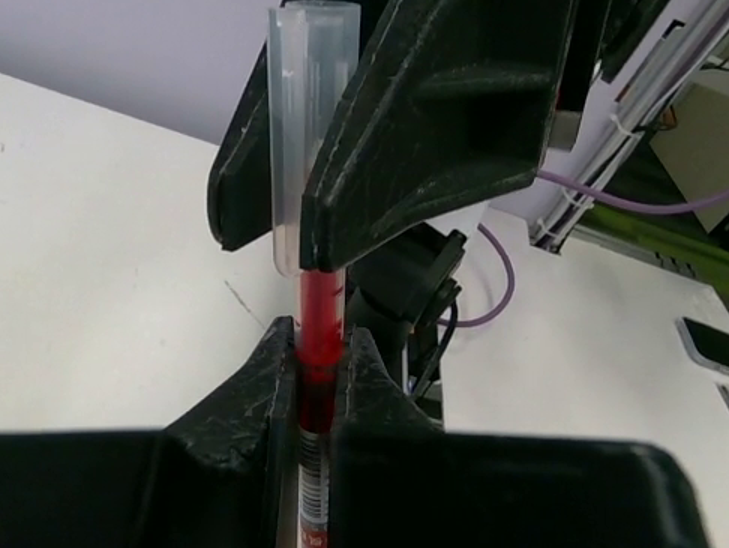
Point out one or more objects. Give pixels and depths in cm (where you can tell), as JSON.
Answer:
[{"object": "red pen", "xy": [320, 317], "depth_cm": 11.0}, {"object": "clear cap", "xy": [291, 117]}]

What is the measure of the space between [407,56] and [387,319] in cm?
39.6

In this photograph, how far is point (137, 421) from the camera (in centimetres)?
42.6

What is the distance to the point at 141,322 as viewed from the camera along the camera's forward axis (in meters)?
0.487

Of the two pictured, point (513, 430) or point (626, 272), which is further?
point (626, 272)

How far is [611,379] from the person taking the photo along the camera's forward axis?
26.12 inches

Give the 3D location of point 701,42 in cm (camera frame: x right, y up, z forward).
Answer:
(35.5, 24.4, 62.5)

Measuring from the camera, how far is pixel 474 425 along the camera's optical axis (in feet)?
1.783

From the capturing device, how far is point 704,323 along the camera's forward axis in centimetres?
82.4

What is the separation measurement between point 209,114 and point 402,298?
40.2 centimetres

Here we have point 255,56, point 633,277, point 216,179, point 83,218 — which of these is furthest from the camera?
point 633,277

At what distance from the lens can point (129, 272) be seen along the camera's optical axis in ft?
1.703

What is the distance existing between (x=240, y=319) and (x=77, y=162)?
9.66 inches

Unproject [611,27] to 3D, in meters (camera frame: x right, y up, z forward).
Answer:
(0.105, 0.105, 0.252)

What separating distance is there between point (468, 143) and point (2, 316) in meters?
0.435

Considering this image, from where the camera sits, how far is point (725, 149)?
3.086 metres

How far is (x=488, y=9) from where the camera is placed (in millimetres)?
122

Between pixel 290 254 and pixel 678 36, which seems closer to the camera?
pixel 290 254
